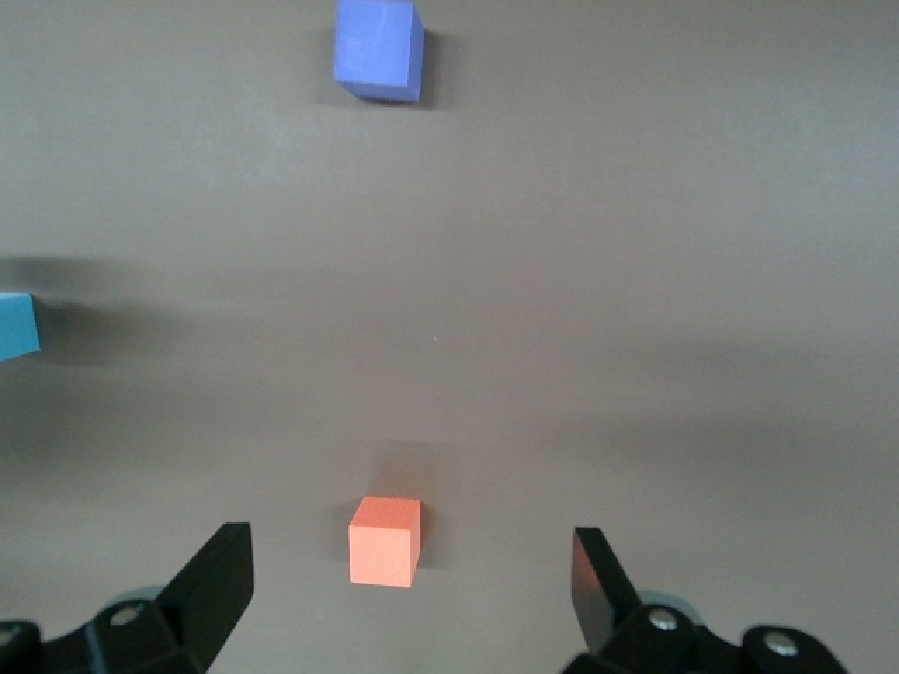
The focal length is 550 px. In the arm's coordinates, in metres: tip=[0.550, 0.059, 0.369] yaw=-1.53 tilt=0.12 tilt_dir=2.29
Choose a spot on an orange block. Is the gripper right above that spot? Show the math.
Orange block: at (385, 527)
Where the gripper would land: (474, 327)
Offset right in the picture ~ -0.084 m
Offset up in the picture ~ -0.185 m
Picture right, in the arm's axes = (cos(yaw), sin(yaw)) = (cos(-1.53), sin(-1.53)) = (0.041, -0.999)
Picture up, in the arm's axes = (-sin(yaw), cos(yaw)) = (0.999, 0.041)
Move = offset right * picture right + offset up * picture up = -0.084 * (0.041, -0.999) + (-0.185) * (0.999, 0.041) = (-0.188, 0.076) m
Goal = tip + move = (0.550, 0.059) + (-0.188, 0.076) = (0.362, 0.135) m
Distance to move = sqrt((-0.188)**2 + 0.076**2) = 0.203 m
Lined up (within 0.02 m)? 0.203 >= 0.02, so no
